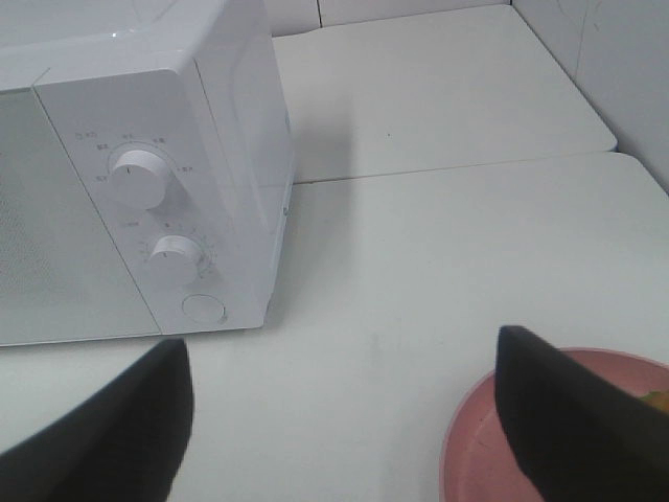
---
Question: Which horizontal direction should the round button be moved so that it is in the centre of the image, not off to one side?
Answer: right

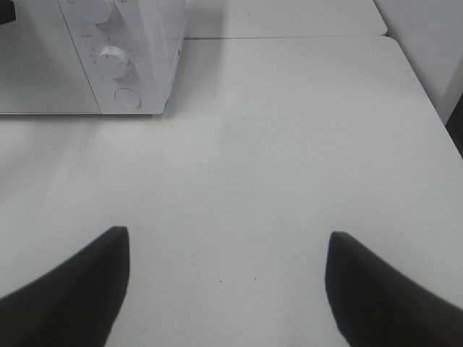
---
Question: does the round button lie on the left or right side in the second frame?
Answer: left

